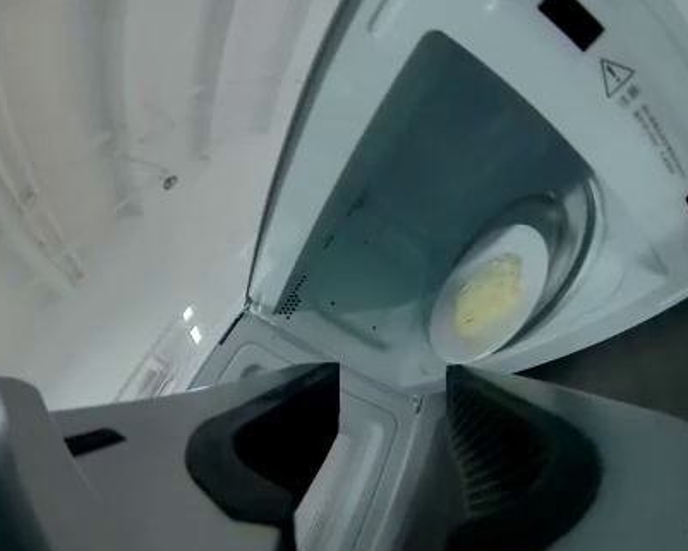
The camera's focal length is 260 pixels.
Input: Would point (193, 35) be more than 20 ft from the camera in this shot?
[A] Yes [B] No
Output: [B]
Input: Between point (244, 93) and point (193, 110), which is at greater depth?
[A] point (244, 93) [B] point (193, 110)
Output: [A]
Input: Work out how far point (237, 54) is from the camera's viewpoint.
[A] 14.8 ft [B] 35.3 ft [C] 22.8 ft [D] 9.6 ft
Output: [D]
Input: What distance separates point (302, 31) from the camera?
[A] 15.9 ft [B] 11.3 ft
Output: [B]
